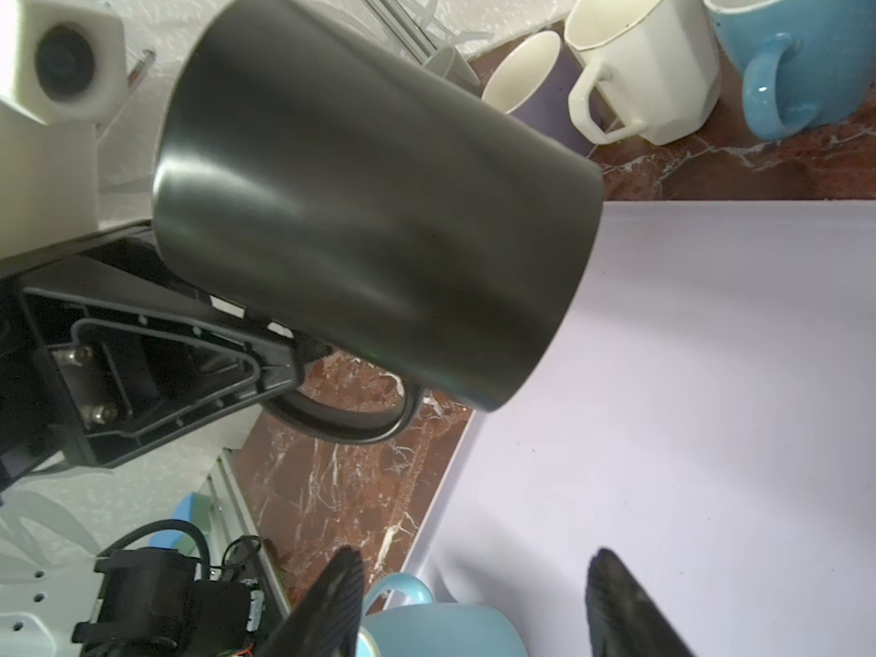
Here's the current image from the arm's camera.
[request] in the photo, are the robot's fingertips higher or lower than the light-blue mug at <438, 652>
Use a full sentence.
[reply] The robot's fingertips are higher in the photo.
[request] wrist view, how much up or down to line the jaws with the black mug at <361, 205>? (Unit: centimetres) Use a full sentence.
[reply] In tool coordinates, the vertical delta from the gripper's pointing axis to the black mug at <361, 205> is 6.4 centimetres up.
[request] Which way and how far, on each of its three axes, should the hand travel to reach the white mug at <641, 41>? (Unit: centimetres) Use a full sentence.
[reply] In gripper coordinates, the offset from the fingertips to the white mug at <641, 41> is 11.3 centimetres right, 10.9 centimetres up and 25.6 centimetres forward.
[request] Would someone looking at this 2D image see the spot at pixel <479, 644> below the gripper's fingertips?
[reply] Yep.
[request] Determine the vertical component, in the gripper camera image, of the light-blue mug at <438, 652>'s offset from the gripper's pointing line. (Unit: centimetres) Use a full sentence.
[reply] Relative to where the jaws point in the wrist view, the light-blue mug at <438, 652> is 15.9 centimetres down.
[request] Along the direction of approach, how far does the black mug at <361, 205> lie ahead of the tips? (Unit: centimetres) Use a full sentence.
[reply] To be level with the black mug at <361, 205>, the gripper must still advance 3.8 centimetres.
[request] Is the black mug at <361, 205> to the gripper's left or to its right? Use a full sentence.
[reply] The side of the gripper that the black mug at <361, 205> is on is the left.
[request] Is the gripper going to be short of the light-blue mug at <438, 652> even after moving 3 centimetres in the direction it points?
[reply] yep
